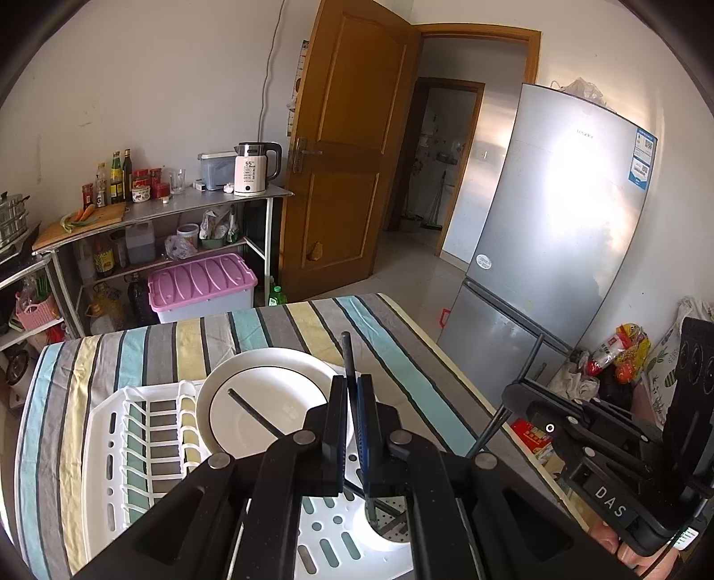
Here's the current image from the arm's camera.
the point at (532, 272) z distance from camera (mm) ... 739
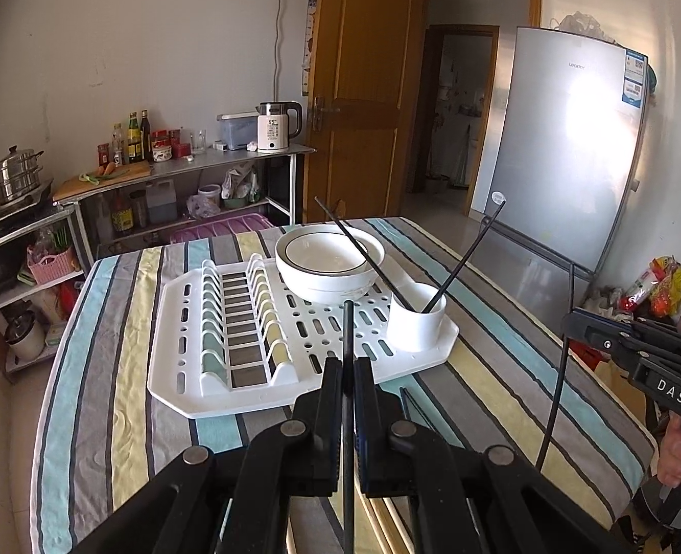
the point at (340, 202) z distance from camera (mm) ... 1832
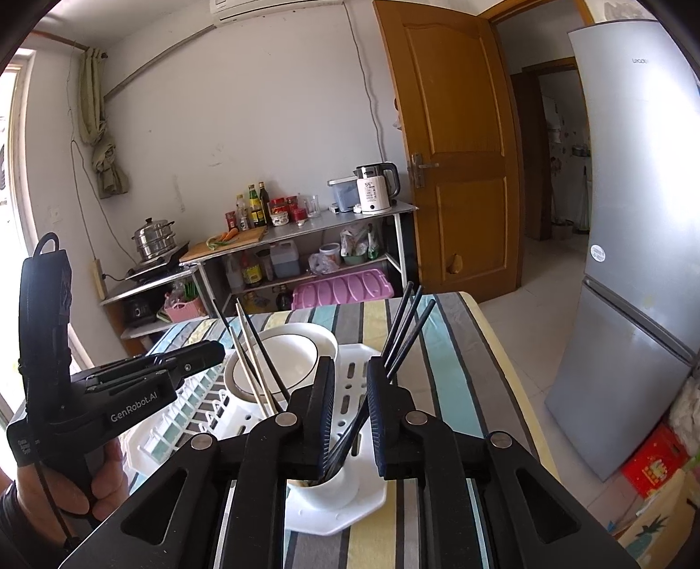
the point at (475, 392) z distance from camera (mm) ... 318
